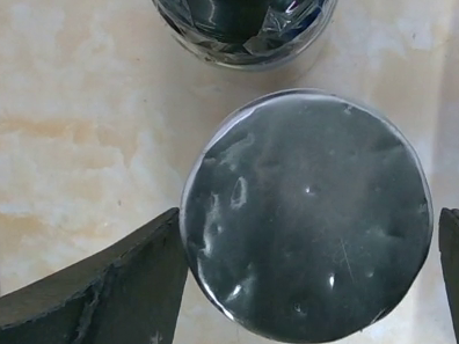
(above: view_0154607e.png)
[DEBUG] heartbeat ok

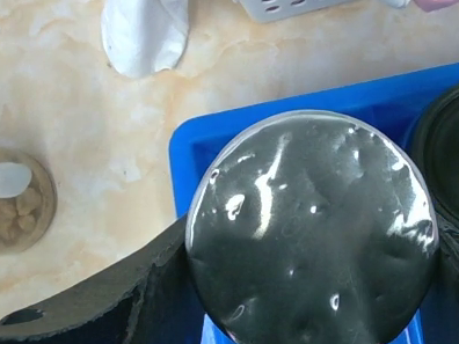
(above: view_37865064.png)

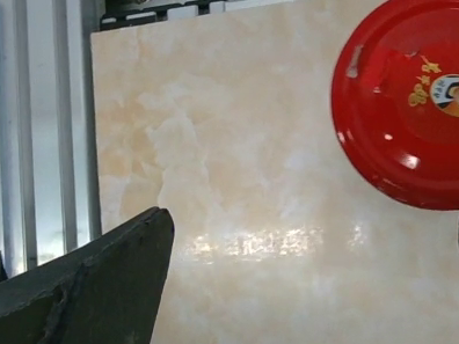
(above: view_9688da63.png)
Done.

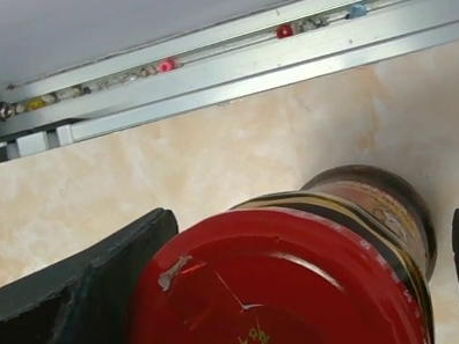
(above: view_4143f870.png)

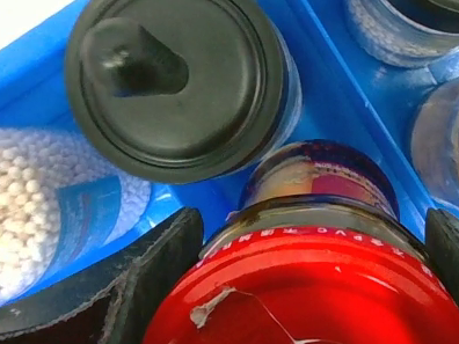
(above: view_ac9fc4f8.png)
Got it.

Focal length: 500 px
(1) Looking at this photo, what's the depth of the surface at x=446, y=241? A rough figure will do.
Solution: 11 cm.
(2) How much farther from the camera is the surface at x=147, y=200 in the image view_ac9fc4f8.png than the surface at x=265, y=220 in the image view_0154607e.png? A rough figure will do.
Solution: 15 cm.
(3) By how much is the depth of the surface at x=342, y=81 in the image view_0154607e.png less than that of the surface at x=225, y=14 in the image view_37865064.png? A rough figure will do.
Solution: 6 cm.
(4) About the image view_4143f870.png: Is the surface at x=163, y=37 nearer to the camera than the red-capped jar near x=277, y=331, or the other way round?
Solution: The red-capped jar near x=277, y=331.
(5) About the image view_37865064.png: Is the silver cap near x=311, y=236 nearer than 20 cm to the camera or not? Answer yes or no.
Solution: Yes.
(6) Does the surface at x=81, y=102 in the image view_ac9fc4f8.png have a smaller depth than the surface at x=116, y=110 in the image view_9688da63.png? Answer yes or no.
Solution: Yes.
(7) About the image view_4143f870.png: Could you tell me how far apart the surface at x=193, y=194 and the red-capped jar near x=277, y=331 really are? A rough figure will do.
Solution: 17 cm.
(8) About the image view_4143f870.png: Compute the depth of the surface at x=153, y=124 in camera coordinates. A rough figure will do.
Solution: 26 cm.
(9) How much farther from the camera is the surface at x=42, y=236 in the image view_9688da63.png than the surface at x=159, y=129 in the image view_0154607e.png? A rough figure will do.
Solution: 8 cm.
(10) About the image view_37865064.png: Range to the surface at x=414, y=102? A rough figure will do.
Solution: 21 cm.
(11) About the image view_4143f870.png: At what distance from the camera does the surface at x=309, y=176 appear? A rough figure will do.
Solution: 23 cm.
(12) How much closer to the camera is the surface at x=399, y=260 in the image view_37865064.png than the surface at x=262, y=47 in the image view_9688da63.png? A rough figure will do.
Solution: 19 cm.
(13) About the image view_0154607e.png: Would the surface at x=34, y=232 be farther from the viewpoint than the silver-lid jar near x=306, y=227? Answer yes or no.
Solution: Yes.
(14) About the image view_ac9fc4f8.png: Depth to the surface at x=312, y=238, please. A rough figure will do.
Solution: 9 cm.
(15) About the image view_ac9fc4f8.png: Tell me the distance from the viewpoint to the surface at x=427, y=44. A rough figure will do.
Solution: 17 cm.
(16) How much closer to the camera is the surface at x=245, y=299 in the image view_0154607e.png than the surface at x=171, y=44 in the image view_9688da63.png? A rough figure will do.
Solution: 21 cm.
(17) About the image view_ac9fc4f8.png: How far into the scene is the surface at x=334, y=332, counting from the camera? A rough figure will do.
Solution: 9 cm.
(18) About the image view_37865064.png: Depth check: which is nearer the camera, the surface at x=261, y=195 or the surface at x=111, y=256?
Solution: The surface at x=261, y=195.
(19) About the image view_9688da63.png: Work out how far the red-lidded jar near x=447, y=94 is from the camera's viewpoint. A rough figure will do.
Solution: 13 cm.
